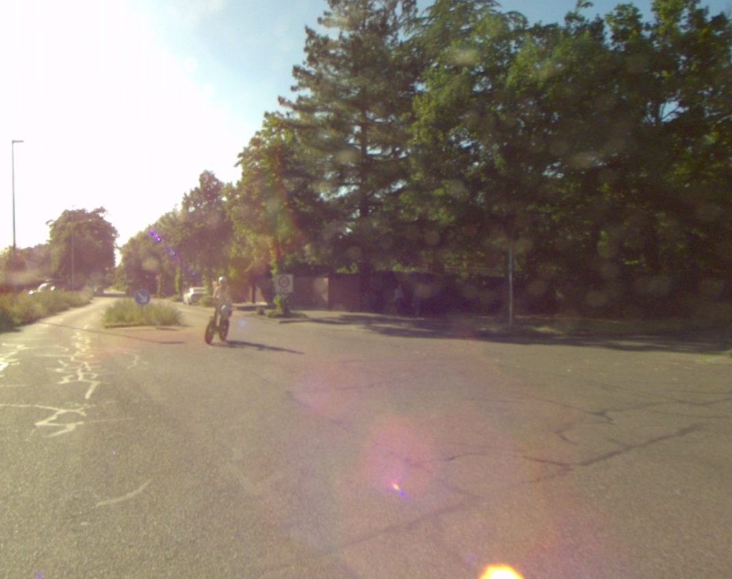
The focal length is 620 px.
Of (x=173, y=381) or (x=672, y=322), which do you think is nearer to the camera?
(x=173, y=381)

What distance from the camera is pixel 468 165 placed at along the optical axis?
23.4 meters

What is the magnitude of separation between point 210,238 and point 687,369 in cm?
3632

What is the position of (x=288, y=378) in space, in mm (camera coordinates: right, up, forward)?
(-1419, -1535, 10756)

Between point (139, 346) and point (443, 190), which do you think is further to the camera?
point (443, 190)

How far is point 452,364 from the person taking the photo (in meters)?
13.8

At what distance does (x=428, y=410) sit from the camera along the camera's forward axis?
8.54 meters

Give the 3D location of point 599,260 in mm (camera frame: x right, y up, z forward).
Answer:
(8706, 1144, 27951)

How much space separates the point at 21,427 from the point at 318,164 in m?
27.3

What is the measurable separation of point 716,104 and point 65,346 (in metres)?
29.7

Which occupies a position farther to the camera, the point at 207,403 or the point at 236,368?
the point at 236,368

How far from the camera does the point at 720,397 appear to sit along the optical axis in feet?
35.5

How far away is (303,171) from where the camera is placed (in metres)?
30.1

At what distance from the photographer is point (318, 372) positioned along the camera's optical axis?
11.6m

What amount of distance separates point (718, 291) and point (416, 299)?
13.4 meters

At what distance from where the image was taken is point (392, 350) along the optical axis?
16.3 m

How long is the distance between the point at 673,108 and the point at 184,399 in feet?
97.8

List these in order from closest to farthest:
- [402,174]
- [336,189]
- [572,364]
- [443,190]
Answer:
[572,364], [443,190], [402,174], [336,189]

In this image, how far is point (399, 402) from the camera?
8.95 m

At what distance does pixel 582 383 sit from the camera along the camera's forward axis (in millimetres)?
11508

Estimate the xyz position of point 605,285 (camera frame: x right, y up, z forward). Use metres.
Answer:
(9.36, 0.16, 29.34)

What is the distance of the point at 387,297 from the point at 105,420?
87.2ft

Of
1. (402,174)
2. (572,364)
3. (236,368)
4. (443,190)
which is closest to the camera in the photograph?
(236,368)
